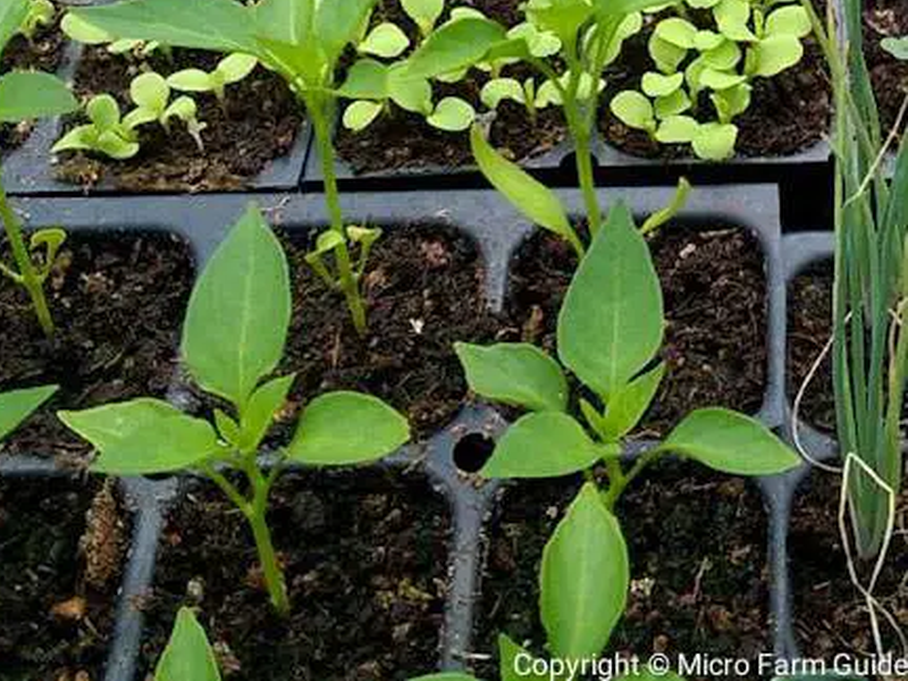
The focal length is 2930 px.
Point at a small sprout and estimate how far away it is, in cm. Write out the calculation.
Pixel: (240, 396)
Edge pixels: (240, 219), (278, 610)
Apparent span = sqrt((278 - 240)^2 + (610 - 219)^2) = 393 px
Real span ≈ 7.1 cm
Distance from the camera = focal length * real span / apparent span = 2930 * 7.1 / 393 = 52.9 cm
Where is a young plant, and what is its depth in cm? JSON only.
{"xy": [282, 51], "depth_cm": 56.1}
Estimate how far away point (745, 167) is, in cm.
62.5
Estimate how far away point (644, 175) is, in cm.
63.1
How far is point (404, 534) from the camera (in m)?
0.569
